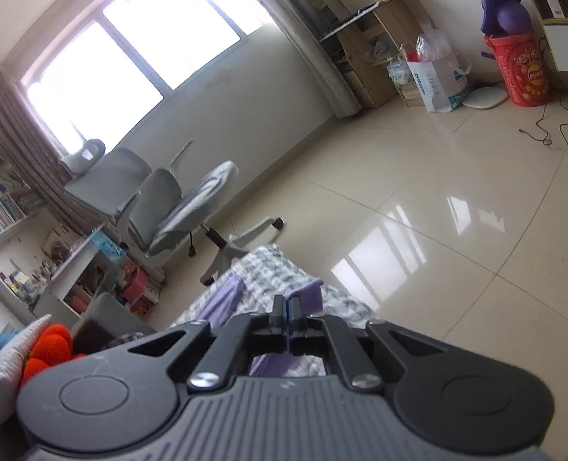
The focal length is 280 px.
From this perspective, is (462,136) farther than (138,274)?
No

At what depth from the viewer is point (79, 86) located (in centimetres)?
152.1

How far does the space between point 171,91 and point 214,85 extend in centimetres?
33.8

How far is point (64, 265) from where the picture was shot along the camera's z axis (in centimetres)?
113.7

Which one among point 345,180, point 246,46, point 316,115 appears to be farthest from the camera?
point 316,115

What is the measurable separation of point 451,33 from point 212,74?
165.2cm

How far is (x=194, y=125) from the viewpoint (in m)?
1.885

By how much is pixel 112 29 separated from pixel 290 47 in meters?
1.489

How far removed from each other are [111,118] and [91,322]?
1.712m

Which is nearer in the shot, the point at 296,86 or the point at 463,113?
the point at 463,113

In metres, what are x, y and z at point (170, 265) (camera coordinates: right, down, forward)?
(-0.941, 0.285, 2.146)

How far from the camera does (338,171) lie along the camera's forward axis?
4.924 feet

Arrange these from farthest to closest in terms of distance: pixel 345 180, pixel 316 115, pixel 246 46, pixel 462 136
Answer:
pixel 316 115 > pixel 246 46 > pixel 345 180 > pixel 462 136

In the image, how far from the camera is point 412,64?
1.097m

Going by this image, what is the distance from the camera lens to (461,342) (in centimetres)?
48.6

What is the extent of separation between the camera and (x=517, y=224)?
0.559 meters

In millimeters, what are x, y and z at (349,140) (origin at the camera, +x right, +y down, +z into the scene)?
(437, -608, 1744)

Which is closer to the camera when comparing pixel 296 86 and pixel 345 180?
pixel 345 180

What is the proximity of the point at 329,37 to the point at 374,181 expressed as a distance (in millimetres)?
1271

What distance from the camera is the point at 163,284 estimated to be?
2053 millimetres

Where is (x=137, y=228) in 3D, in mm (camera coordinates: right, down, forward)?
(-636, -11, 1074)

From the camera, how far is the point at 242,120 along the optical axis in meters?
1.968

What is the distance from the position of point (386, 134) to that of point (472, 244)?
39.94 inches
